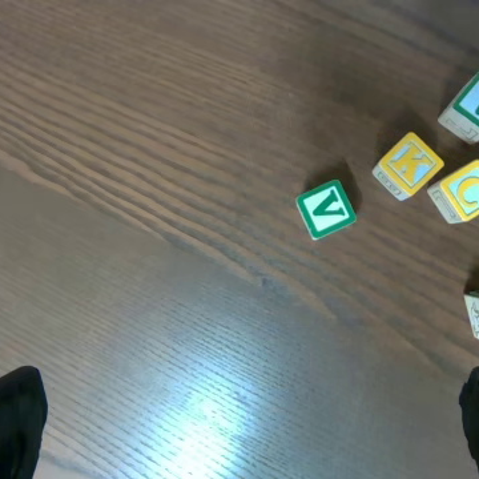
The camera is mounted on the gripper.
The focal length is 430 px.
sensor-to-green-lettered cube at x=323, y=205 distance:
28.0 centimeters
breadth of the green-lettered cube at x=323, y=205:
3.1 centimeters
